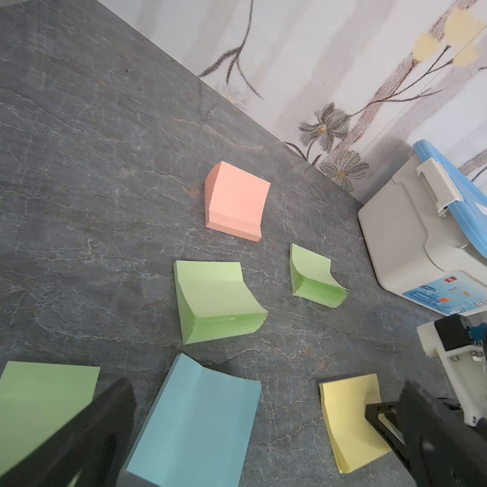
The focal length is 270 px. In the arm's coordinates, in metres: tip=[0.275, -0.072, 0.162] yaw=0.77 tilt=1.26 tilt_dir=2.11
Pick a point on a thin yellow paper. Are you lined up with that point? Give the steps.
Thin yellow paper: at (357, 442)
Spot straight below the gripper: (139, 440)
Offset right in the image ≈ 0.232 m
Offset up in the image ≈ 0.014 m
Image right, in the arm's axes = (cos(yaw), sin(yaw)) = (cos(0.77), sin(0.77)) = (0.718, 0.696)
Image up, in the arm's axes = (-sin(yaw), cos(yaw)) = (-0.696, 0.718)
Move = offset right * image right + offset up * image up = 0.232 * (0.718, 0.696) + 0.014 * (-0.696, 0.718) = (0.157, 0.172) m
New position = tip + move = (0.275, -0.072) + (0.157, 0.172) = (0.432, 0.100) m
Distance to move = sqrt(0.157^2 + 0.172^2) = 0.233 m
Lined up (within 0.02 m)? 0.233 >= 0.02, so no
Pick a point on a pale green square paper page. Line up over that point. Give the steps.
Pale green square paper page: at (43, 393)
Spot straight below the gripper: (139, 440)
Offset right in the image ≈ -0.063 m
Offset up in the image ≈ 0.018 m
Image right, in the arm's axes = (cos(yaw), sin(yaw)) = (cos(0.77), sin(0.77)) = (0.718, 0.696)
Image up, in the arm's axes = (-sin(yaw), cos(yaw)) = (-0.696, 0.718)
Move = offset right * image right + offset up * image up = -0.063 * (0.718, 0.696) + 0.018 * (-0.696, 0.718) = (-0.058, -0.031) m
New position = tip + move = (0.275, -0.072) + (-0.058, -0.031) = (0.217, -0.103) m
Distance to move = sqrt((-0.058)^2 + (-0.031)^2) = 0.066 m
Already lined up (within 0.02 m)? 0.066 >= 0.02, so no
